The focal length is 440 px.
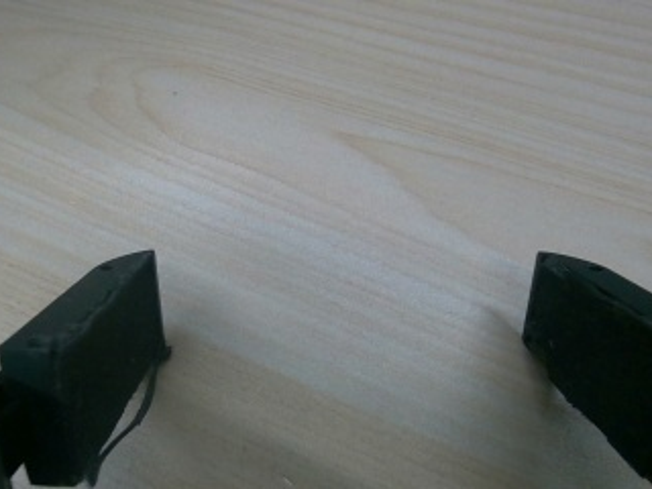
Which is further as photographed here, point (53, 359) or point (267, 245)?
point (267, 245)

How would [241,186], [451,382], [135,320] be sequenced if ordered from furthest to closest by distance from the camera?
[241,186] → [451,382] → [135,320]

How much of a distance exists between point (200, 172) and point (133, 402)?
0.06 metres

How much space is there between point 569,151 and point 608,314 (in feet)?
0.26

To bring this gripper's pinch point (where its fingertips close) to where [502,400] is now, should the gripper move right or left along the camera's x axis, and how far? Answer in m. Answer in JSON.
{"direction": "right", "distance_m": 0.035}

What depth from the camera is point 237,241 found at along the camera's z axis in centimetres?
11.3

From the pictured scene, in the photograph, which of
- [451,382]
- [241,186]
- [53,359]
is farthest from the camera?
[241,186]

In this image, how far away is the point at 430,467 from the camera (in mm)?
90

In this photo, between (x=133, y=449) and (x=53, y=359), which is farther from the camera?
(x=133, y=449)

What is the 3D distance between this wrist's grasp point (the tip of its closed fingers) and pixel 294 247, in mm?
13

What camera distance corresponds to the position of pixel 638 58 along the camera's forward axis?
152mm

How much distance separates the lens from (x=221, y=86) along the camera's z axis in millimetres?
139

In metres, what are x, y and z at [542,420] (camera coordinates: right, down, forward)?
(0.046, 0.037, 0.096)

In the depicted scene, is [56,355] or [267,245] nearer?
[56,355]

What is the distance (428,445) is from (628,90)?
5.05 inches

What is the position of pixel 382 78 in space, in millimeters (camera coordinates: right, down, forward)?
(18, -54, 143)

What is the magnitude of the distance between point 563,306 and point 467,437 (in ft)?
0.11

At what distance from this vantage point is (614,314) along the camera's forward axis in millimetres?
67

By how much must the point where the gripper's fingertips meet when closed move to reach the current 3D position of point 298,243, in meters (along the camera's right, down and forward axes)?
(-0.010, -0.007, 0.001)

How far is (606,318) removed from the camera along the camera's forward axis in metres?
0.07

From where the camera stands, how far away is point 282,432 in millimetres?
92

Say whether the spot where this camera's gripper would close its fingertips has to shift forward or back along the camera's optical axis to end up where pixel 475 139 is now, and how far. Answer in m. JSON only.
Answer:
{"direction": "forward", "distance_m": 0.020}

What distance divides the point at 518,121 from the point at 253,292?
0.10 metres

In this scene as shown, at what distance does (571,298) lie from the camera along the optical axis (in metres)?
0.08

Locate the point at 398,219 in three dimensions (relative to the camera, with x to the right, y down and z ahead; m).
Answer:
(0.019, -0.007, 0.118)

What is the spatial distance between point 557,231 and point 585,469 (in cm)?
5.6

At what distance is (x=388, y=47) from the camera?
150 millimetres
